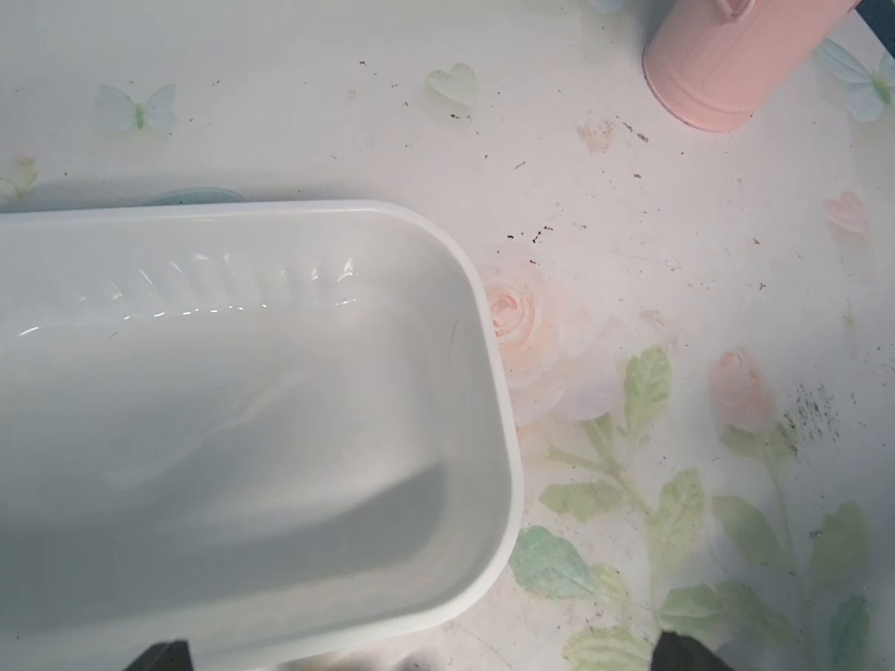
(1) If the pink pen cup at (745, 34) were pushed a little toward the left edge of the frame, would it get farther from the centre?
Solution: No.
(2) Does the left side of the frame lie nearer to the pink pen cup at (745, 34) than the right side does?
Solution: No.
